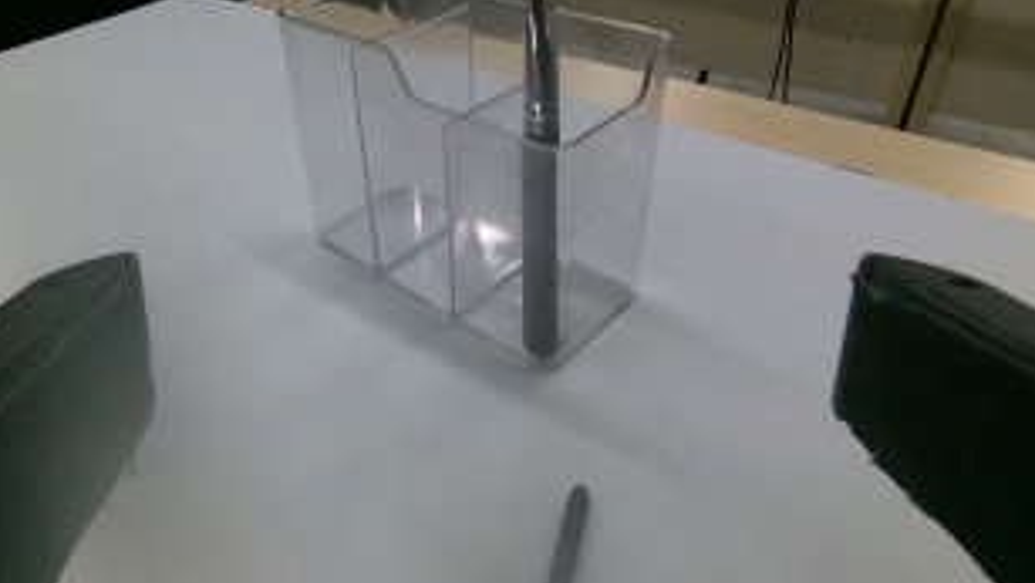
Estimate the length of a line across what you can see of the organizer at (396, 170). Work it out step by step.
Physical size ≈ 13.1 cm
Opposite edges: (301, 135), (648, 204)
Size in pixels = √((648 − 301)² + (204 − 135)²) = 354 px
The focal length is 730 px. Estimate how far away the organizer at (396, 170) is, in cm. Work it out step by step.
Distance = focal length × physical size / size in pixels = 730 × 13.1 / 354 = 27.0 cm
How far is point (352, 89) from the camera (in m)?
0.25
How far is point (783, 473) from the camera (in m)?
0.20
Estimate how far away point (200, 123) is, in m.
0.42
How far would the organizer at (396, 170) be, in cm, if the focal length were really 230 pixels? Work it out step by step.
Distance = focal length × physical size / size in pixels = 230 × 13.1 / 354 = 8.5 cm
